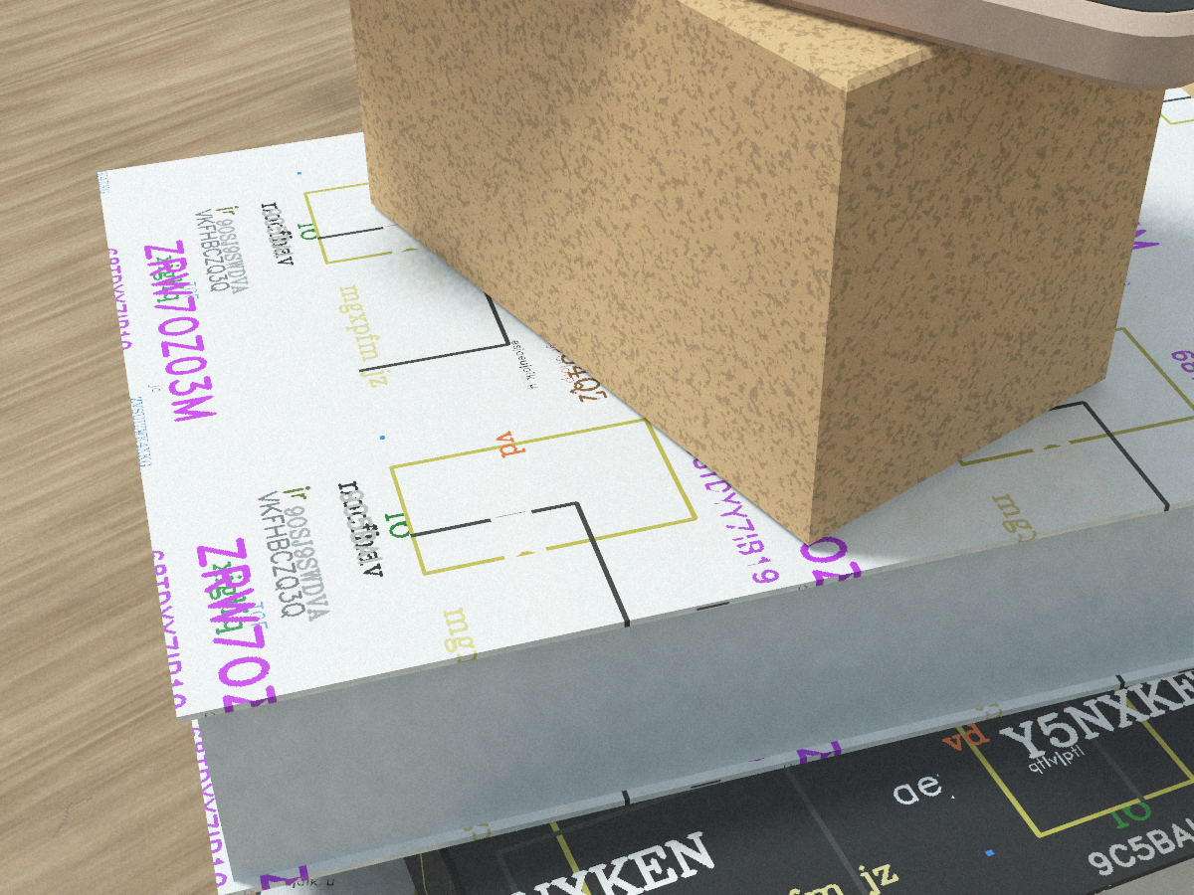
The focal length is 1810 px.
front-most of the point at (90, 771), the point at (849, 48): point at (849, 48)
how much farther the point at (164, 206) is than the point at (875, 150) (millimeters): 94
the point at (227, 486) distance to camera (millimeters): 229
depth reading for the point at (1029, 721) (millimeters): 240
